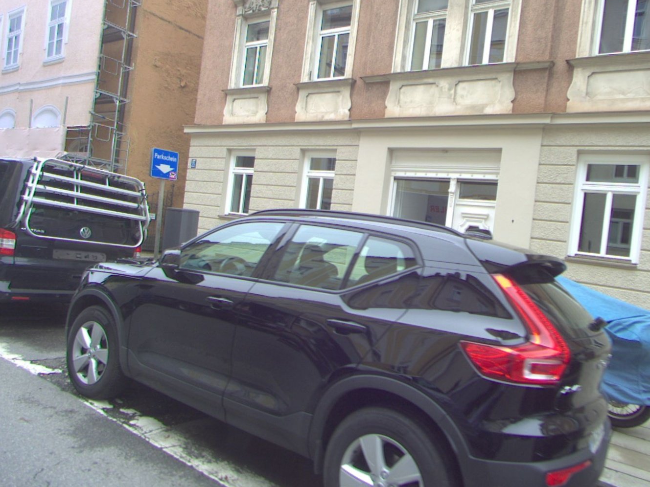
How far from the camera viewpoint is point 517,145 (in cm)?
858

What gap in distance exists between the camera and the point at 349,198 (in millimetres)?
10812

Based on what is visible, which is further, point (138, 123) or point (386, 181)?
point (138, 123)

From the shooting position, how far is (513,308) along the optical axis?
2062 millimetres

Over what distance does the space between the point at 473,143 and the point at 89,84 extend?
12056 mm

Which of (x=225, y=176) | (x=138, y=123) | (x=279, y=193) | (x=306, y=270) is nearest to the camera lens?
(x=306, y=270)

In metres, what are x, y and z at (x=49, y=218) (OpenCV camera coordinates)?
(-3.21, -0.28, 5.91)

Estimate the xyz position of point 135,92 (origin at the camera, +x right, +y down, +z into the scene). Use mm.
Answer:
(-6175, -4788, 16300)

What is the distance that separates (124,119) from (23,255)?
39.2 feet

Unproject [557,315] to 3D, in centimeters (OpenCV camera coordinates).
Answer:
(103, 31, 208)

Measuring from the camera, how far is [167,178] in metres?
7.56

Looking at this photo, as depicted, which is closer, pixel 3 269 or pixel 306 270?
pixel 306 270

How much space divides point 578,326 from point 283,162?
10.4 m

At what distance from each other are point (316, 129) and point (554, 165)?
540 centimetres

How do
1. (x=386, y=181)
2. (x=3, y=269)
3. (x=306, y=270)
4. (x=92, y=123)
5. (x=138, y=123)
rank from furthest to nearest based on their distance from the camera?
1. (x=138, y=123)
2. (x=92, y=123)
3. (x=386, y=181)
4. (x=3, y=269)
5. (x=306, y=270)

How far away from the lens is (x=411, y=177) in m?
10.1

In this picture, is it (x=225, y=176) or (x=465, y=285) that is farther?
(x=225, y=176)

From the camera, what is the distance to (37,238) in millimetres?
5697

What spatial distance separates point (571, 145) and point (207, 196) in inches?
372

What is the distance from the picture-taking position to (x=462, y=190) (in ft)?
32.6

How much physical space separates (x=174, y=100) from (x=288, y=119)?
7079mm

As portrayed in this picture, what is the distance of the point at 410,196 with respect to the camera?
439 inches

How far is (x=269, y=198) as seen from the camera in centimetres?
1232
